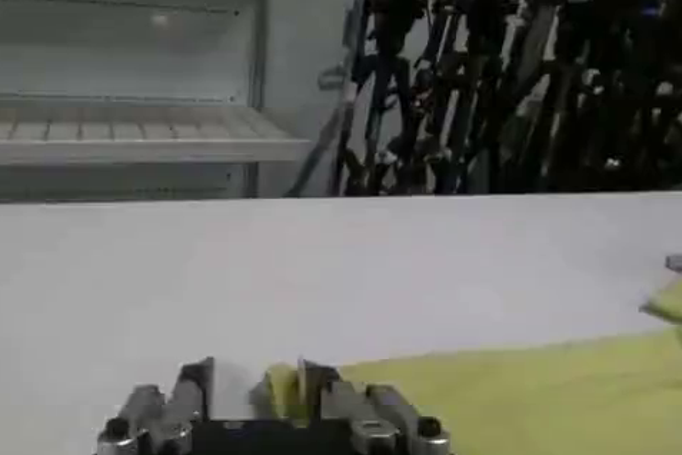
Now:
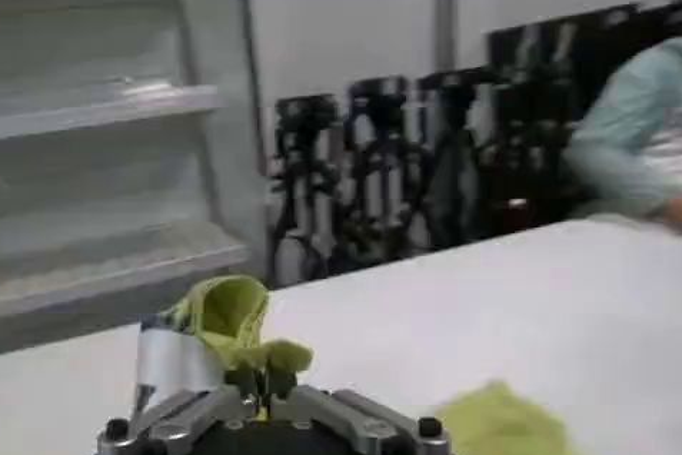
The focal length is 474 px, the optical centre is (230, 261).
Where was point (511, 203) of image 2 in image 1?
[607, 163]
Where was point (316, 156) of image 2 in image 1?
[401, 52]
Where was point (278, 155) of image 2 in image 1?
[349, 42]
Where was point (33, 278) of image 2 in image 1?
[25, 126]
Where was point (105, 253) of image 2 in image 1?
[118, 116]
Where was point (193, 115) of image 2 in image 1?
out of view
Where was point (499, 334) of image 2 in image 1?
out of view
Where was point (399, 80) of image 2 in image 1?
out of view
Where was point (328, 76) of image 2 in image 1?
out of view
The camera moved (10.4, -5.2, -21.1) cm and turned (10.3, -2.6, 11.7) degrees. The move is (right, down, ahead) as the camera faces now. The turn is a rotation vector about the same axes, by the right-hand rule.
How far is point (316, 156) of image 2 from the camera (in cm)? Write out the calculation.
Match in image 1: (401, 52)
Lens distortion: small
Corrected for the turn = (401, 52) rotated by (-10.3, 2.6, -11.7) degrees = (378, 114)
Parallax in x = 378 − 316 = 62 px
Pixels from centre = 378 − 230 = 148 px
Depth = (focal length × move right − pixels from centre × move ahead) ÷ parallax = (474 × 10.4 − 148 × (-21.1)) ÷ 62 = (4929.6 − (-3122.8)) ÷ 62 = 8052.4 ÷ 62 = 129.9 cm
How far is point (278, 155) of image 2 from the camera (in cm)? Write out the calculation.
Match in image 1: (349, 42)
Lens distortion: small
Corrected for the turn = (349, 42) rotated by (-10.3, 2.6, -11.7) degrees = (327, 116)
Parallax in x = 327 − 278 = 49 px
Pixels from centre = 327 − 230 = 97 px
Depth = (focal length × move right − pixels from centre × move ahead) ÷ parallax = (474 × 10.4 − 97 × (-21.1)) ÷ 49 = (4929.6 − (-2046.7)) ÷ 49 = 6976.3 ÷ 49 = 142.4 cm
